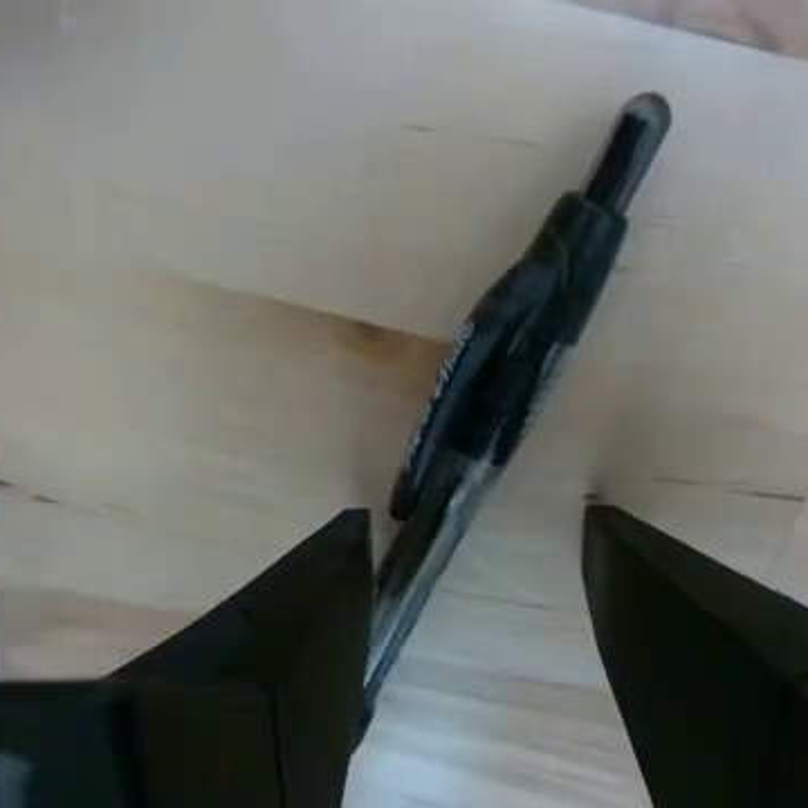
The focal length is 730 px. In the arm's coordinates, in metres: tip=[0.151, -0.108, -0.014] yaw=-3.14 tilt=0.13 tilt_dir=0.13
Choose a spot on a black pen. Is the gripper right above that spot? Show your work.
Black pen: at (512, 362)
Going straight down, the gripper lands at: (474, 538)
Offset right in the image ≈ 0.005 m
Offset up in the image ≈ 0.029 m
Image right, in the arm's axes = (cos(yaw), sin(yaw)) = (cos(-3.14), sin(-3.14)) = (-1.000, -0.002)
Image up, in the arm's axes = (-sin(yaw), cos(yaw)) = (0.002, -1.000)
Move = offset right × image right + offset up × image up = 0.005 × (-1.000, -0.002) + 0.029 × (0.002, -1.000) = (-0.005, -0.029) m
Target = tip + move = (0.151, -0.108) + (-0.005, -0.029) = (0.146, -0.137) m
Distance to move = √((-0.005)² + (-0.029)²) = 0.029 m
Lined up (within 0.02 m)? 0.029 ≥ 0.02, so no
